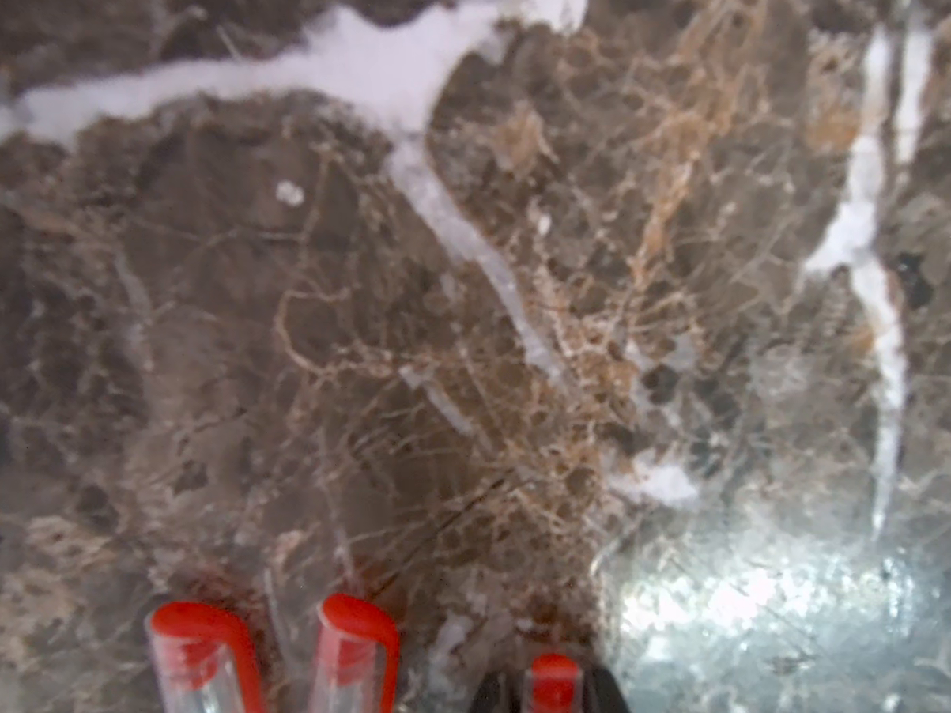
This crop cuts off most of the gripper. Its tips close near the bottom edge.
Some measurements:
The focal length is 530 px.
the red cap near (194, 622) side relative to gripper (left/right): Left
